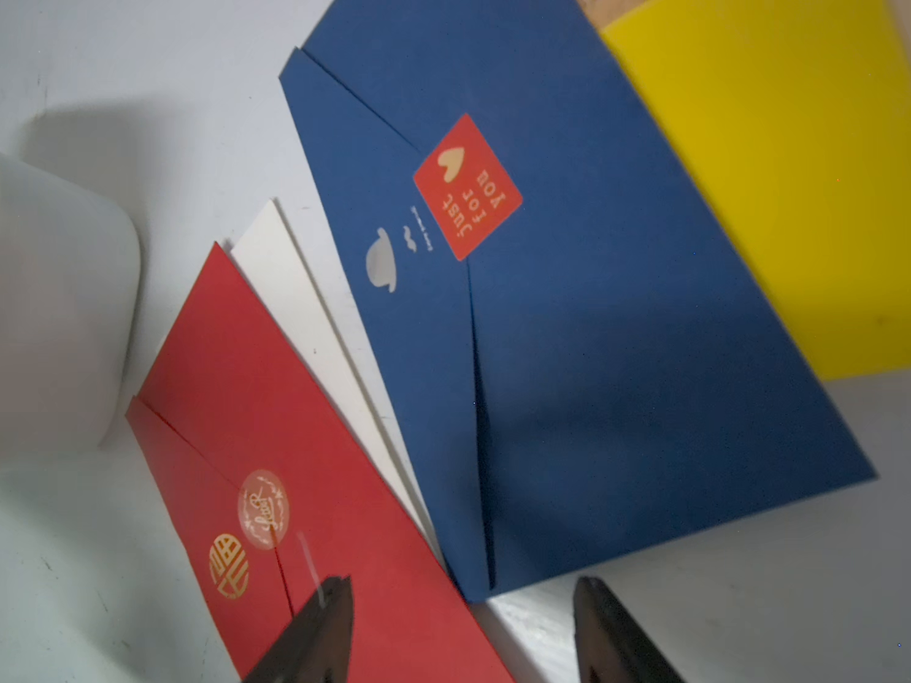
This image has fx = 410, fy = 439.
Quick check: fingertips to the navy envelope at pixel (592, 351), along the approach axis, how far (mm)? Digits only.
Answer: 40
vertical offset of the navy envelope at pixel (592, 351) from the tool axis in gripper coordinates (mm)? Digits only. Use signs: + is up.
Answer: 41
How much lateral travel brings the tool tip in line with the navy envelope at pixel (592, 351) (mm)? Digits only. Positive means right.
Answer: 37
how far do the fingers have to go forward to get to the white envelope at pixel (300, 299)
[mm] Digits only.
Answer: 105
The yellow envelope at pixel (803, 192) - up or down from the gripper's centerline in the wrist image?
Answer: up
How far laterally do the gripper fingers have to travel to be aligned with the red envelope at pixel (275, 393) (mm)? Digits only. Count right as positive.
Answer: -78
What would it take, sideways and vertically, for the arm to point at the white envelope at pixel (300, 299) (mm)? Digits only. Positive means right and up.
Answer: [-67, 33]
